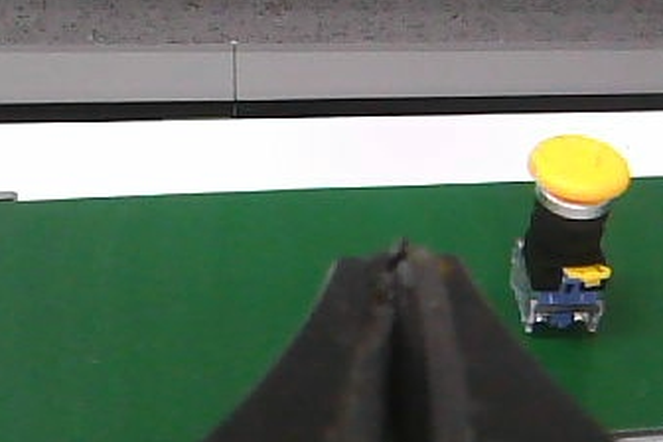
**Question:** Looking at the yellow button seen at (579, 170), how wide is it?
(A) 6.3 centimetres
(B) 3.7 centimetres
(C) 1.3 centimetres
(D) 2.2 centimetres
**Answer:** (B) 3.7 centimetres

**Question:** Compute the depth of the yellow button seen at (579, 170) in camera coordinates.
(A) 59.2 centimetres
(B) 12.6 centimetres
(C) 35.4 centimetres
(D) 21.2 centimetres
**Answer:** (C) 35.4 centimetres

